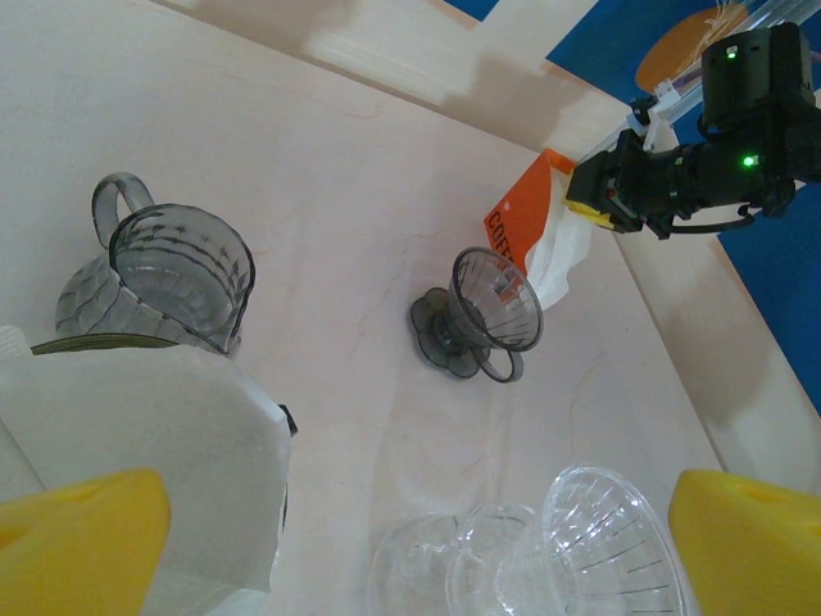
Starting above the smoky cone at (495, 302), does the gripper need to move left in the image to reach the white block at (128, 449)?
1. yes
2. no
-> 1
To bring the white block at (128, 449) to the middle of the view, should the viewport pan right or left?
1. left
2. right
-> 1
